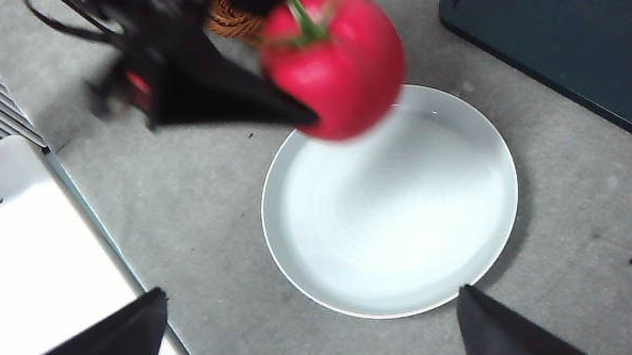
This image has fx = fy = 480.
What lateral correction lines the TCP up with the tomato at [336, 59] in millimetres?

10 to the right

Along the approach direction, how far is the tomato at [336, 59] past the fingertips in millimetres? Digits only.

122

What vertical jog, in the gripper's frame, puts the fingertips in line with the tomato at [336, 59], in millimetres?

47 up

